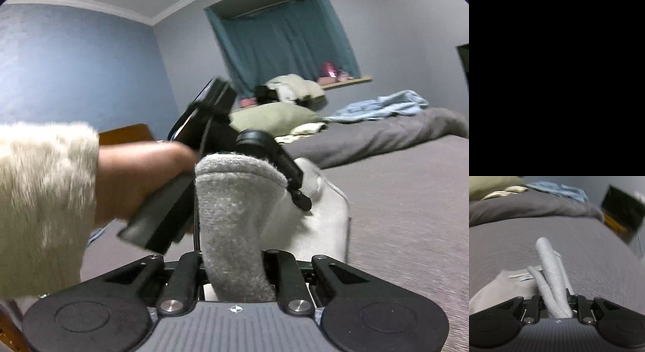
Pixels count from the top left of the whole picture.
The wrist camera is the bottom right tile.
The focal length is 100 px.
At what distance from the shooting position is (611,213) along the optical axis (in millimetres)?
1377

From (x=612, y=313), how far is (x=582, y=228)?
642mm

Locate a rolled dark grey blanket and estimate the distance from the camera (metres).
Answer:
(515, 210), 0.504 metres

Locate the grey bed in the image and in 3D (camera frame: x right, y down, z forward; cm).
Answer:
[596,257], at (18.9, -3.3, 46.0)

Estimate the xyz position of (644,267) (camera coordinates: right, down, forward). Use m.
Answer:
(0.647, 0.017, 0.545)

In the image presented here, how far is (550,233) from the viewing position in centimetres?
49.6

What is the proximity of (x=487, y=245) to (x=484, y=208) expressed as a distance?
0.896ft

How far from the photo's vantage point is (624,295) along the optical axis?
34.2cm

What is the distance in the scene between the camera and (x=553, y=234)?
0.50 metres

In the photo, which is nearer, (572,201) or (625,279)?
(625,279)

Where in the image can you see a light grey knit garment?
[550, 263]

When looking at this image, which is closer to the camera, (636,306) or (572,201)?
(636,306)

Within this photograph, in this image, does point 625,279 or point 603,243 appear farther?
point 603,243

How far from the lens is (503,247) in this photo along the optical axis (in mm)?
359

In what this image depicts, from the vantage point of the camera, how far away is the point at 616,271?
429mm

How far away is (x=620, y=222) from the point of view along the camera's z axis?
130.9cm

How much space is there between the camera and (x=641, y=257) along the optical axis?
1235 mm

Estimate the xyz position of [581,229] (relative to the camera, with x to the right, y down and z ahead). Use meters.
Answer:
(0.158, -0.220, 0.612)

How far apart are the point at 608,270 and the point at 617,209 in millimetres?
1457

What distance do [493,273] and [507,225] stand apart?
0.31 metres

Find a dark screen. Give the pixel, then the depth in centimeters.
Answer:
(624,210), 116.5 centimeters
